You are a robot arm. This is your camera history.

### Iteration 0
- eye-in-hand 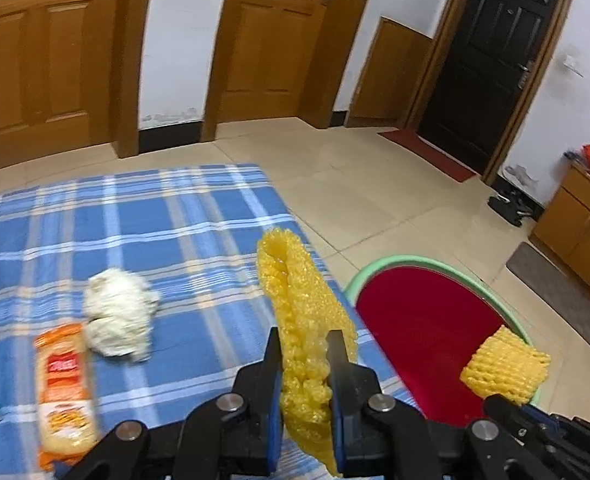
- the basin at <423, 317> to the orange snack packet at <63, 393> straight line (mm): 431
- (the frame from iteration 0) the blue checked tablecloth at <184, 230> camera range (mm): 309
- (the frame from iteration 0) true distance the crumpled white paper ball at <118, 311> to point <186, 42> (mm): 1500

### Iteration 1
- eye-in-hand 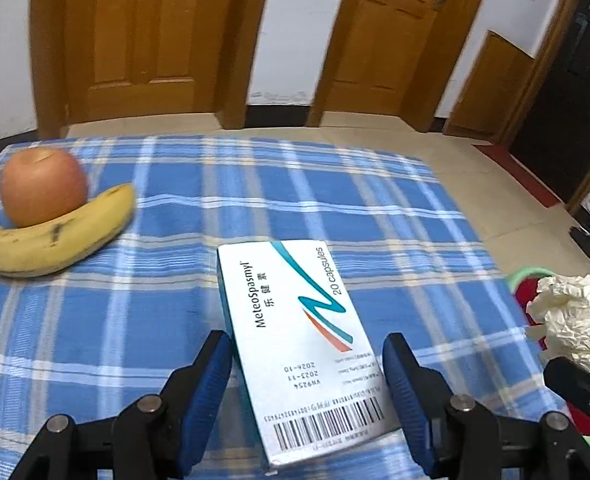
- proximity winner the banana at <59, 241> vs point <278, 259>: point <278, 259>
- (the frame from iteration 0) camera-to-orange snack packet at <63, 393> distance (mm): 147
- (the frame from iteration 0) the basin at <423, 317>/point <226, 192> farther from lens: basin at <423, 317>
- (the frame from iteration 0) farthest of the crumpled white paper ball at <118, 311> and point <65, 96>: point <65, 96>
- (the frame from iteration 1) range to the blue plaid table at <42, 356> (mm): 152
